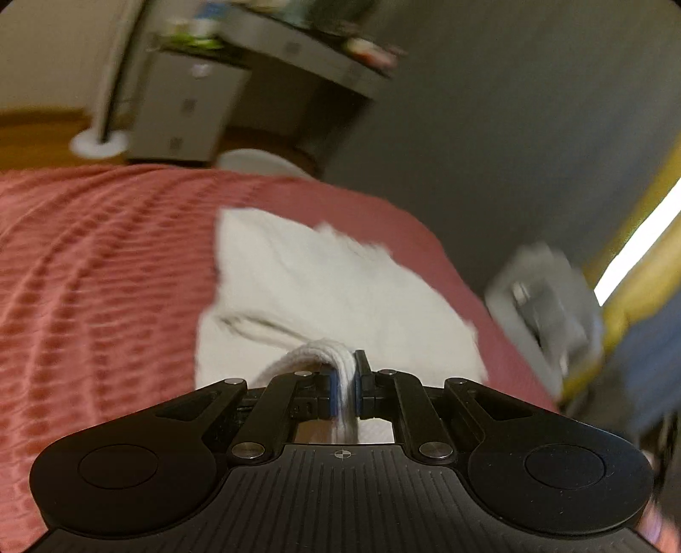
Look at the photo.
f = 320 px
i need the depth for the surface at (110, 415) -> about 6.6 inches
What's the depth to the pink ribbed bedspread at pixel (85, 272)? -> about 8.6 inches
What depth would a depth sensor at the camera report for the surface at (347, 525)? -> about 1.6 inches
